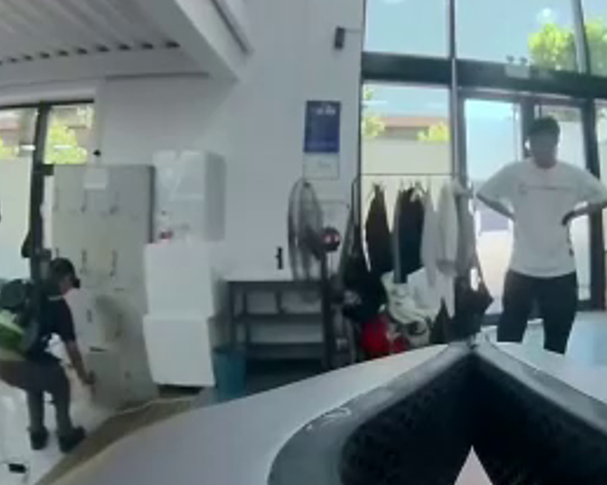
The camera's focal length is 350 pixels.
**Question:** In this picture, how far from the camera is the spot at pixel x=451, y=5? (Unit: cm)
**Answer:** about 325.4 cm

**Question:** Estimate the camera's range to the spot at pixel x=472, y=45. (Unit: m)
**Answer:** about 3.279 m

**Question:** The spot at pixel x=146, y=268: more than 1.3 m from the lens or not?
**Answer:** yes

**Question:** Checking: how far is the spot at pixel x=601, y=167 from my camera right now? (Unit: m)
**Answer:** about 3.148 m

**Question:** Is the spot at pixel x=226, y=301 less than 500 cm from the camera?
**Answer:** yes

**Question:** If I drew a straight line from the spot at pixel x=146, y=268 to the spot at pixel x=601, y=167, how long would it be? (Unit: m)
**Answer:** about 4.845 m

